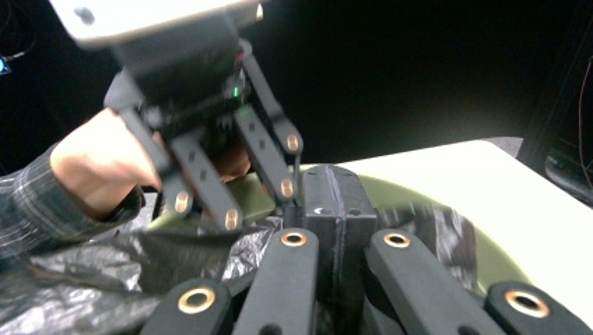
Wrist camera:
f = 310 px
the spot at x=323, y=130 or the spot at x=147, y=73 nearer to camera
the spot at x=147, y=73

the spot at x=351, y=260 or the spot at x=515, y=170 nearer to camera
the spot at x=351, y=260

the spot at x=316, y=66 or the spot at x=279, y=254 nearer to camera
the spot at x=279, y=254

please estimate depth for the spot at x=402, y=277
roughly 6.3 centimetres

